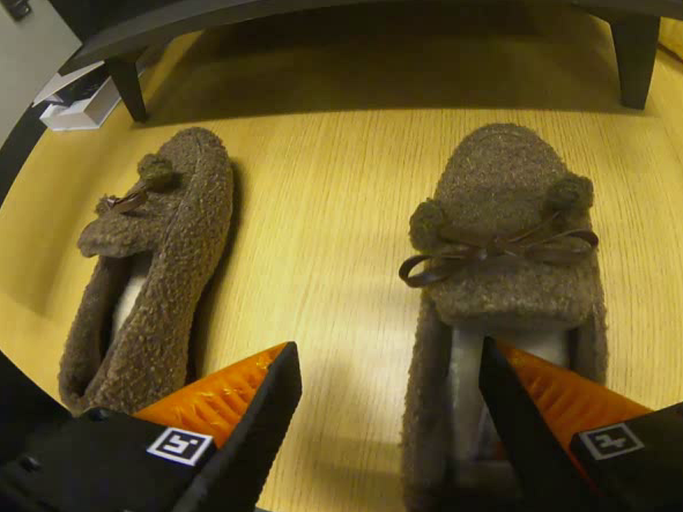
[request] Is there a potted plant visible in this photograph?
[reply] No, there is not.
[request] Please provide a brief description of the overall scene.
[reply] Two brown, fuzzy slippers decorated with bows and pompoms rest on a light wood-grain surface. A dark, raised piece with legs stands behind them, and the black and orange fingers of a gripper extend into view from the bottom. A small, light-coloured box-like item is visible at the upper left.
[request] Is the wooden table at (340, 157) located more distant from the camera compared to pixel (177, 346)? (Y/N)
[reply] Y
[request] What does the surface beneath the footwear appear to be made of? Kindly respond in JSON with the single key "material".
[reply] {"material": "wood or wood-effect laminate"}
